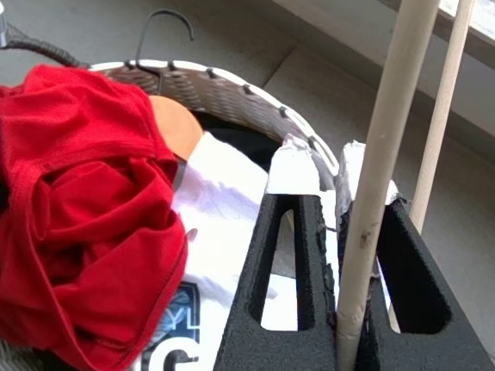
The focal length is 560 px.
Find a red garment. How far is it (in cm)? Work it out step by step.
Position in the image: (71, 257)
Edges: (58, 355), (88, 70)
Apparent span = √((88 − 58)² + (355 − 70)²) = 287 px
Actual span ≈ 23.3 cm
Depth = focal length × actual span ÷ apparent span = 560 × 23.3 ÷ 287 = 45.5 cm
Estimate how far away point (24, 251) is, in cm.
37.1
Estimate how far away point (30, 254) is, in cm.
37.0
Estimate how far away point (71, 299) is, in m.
0.406
